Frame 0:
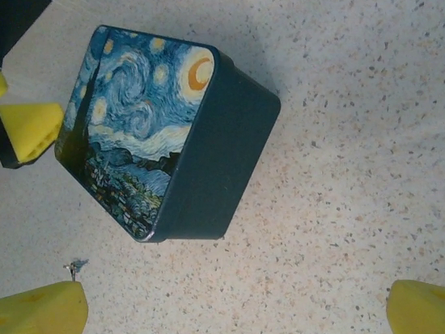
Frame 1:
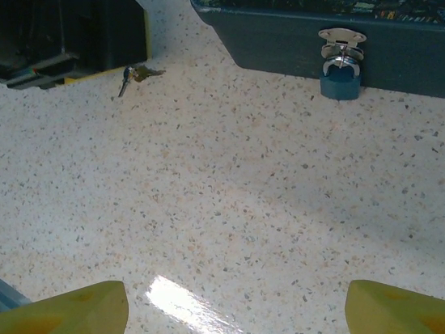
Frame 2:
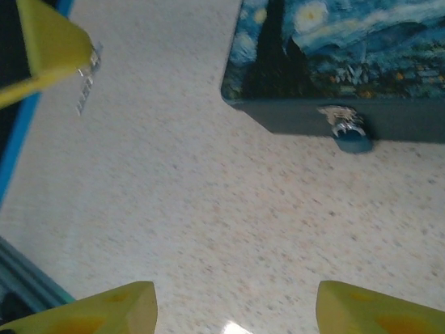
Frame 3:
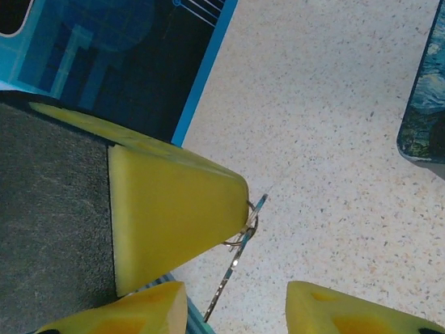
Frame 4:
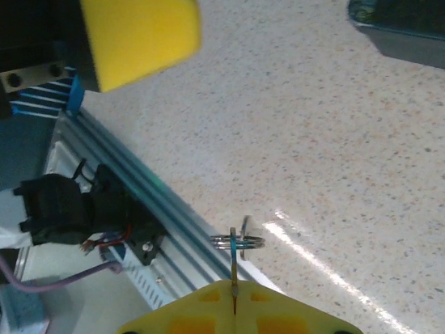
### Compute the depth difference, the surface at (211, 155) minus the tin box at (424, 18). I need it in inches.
8.3

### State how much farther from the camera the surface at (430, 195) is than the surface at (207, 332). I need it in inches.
6.8

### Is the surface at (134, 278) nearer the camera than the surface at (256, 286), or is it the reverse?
surface at (256, 286)

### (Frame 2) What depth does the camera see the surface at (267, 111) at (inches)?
9.0

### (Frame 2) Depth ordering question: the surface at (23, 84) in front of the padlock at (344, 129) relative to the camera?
Yes

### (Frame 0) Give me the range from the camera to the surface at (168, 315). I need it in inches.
10.7

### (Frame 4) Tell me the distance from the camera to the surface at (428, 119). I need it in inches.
9.8

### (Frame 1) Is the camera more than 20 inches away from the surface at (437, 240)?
No

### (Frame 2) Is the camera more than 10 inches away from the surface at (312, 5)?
No

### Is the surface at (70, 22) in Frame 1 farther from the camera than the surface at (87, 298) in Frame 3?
Yes

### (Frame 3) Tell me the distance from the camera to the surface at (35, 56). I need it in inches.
22.3

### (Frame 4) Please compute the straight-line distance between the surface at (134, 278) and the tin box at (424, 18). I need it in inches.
19.0

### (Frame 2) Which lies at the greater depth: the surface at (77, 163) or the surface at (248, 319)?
surface at (77, 163)

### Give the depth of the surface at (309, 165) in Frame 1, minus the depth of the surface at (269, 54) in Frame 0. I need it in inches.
-1.6

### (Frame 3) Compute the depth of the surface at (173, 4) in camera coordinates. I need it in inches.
26.1

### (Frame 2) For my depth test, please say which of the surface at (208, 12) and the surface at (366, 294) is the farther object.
surface at (208, 12)

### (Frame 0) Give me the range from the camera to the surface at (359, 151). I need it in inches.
7.7

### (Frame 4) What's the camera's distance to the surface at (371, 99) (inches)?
11.0

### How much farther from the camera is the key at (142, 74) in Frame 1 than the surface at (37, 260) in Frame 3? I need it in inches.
8.0

